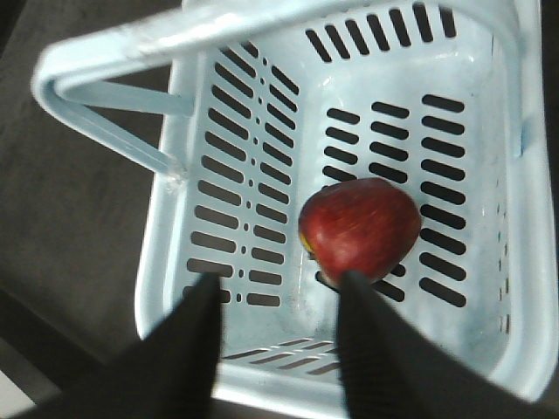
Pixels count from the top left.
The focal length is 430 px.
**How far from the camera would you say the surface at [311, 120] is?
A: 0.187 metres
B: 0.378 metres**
B: 0.378 metres

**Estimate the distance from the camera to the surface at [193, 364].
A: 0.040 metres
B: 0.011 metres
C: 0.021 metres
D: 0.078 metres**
D: 0.078 metres

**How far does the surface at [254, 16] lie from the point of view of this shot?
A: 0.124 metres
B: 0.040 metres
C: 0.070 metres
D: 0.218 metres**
A: 0.124 metres

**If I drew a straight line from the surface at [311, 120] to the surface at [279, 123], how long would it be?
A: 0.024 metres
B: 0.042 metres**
B: 0.042 metres

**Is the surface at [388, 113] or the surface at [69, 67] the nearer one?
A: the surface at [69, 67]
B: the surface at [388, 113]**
A: the surface at [69, 67]

